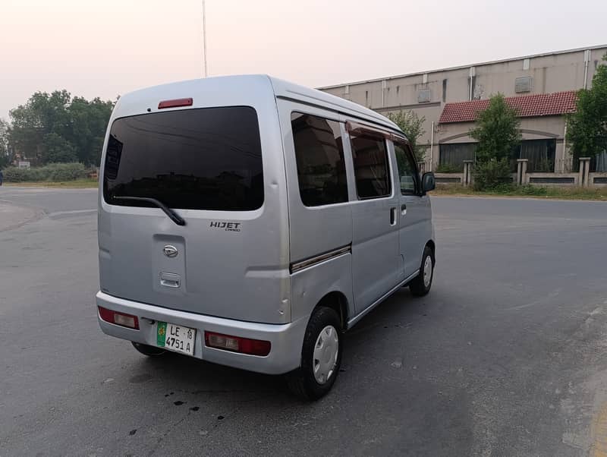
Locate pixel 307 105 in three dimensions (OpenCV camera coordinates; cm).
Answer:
(3, -87, 314)

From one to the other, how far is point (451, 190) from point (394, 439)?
31576mm

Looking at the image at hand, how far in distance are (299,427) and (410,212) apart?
2815mm

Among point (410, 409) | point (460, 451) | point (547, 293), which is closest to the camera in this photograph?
point (460, 451)

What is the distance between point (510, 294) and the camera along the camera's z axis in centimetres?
608

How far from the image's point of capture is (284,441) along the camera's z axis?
9.05 ft

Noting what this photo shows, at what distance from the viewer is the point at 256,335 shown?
277cm

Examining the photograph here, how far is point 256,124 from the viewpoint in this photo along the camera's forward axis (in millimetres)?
2777

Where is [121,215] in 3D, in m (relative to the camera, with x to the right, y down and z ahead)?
(-1.31, -0.10, 3.20)

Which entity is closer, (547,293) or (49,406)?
(49,406)

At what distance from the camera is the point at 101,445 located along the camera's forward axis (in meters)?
2.73

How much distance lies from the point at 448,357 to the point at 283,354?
1919mm

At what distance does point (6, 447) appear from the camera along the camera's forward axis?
2723 mm

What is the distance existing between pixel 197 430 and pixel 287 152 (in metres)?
1.88

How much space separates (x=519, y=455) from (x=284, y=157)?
2.25 meters

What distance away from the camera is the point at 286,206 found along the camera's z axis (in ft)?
8.97

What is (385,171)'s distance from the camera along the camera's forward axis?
172 inches

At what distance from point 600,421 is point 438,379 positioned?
1.09 m

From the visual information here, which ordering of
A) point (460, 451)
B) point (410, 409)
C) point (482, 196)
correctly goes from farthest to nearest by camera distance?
point (482, 196), point (410, 409), point (460, 451)

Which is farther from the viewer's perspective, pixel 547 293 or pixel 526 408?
pixel 547 293

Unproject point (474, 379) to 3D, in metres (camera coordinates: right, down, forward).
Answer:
(1.38, 1.22, 3.59)

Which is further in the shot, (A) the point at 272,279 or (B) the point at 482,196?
(B) the point at 482,196

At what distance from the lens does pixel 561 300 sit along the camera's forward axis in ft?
19.1
